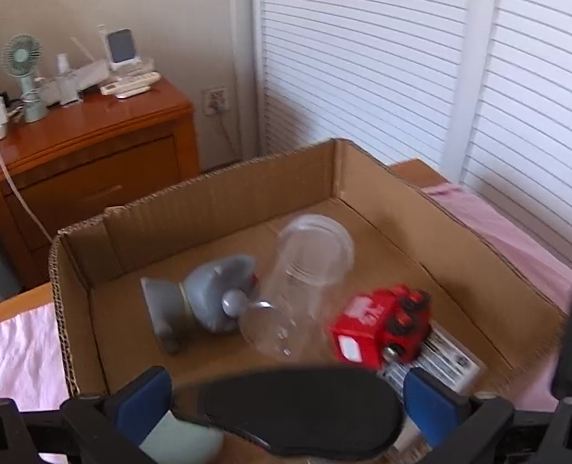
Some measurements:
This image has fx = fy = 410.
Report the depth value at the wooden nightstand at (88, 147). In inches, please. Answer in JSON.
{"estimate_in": 28.5}
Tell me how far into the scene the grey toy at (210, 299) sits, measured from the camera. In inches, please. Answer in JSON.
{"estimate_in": 9.4}
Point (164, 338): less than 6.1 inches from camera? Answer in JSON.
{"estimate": false}
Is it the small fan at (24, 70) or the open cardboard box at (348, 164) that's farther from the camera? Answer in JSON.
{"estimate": "small fan"}
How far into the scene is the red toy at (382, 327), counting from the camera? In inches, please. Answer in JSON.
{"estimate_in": 8.7}
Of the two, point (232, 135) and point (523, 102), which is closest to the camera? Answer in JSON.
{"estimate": "point (523, 102)"}
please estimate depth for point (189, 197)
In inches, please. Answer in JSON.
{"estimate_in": 12.4}
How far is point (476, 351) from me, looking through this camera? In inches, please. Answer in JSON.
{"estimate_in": 9.8}
